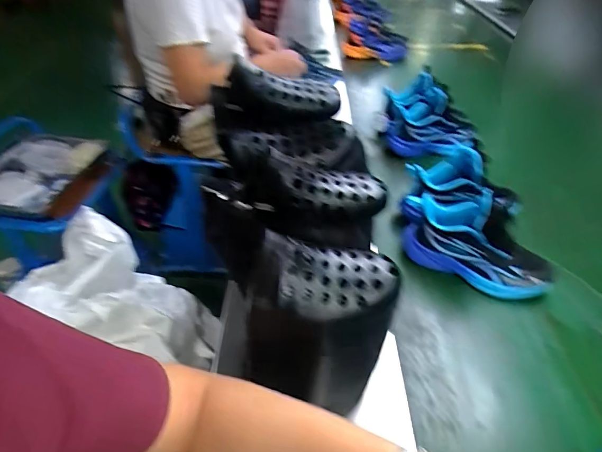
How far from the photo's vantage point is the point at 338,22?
1.765 metres

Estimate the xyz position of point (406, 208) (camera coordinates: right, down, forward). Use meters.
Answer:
(0.201, -0.033, 0.754)

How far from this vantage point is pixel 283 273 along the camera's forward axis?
0.335 metres

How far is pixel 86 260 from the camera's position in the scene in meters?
0.824

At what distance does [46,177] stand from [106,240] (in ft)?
1.693

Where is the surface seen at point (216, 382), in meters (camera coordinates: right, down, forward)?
(-0.061, 0.112, 0.281)

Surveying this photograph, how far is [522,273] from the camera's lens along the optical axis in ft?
1.980

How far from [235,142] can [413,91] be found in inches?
25.93

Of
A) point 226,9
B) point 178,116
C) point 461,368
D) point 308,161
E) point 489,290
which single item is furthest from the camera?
point 178,116

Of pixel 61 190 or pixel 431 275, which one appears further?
pixel 61 190

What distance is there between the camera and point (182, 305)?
2.459 feet

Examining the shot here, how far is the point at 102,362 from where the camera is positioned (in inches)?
9.25

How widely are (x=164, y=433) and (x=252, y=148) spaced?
30.6 centimetres

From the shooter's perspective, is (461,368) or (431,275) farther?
(431,275)

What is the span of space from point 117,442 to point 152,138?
1.124 meters

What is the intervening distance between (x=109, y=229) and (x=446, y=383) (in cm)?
68.7

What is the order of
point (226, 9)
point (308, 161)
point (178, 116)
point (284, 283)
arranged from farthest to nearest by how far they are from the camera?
1. point (178, 116)
2. point (226, 9)
3. point (308, 161)
4. point (284, 283)

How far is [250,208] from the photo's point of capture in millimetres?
400

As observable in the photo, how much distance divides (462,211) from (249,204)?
40.4 centimetres

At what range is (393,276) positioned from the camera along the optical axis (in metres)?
0.368

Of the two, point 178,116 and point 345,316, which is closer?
point 345,316

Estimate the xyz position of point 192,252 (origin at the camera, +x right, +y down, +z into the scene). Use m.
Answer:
(-0.390, 0.096, 1.422)

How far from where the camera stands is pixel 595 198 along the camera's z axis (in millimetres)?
1638
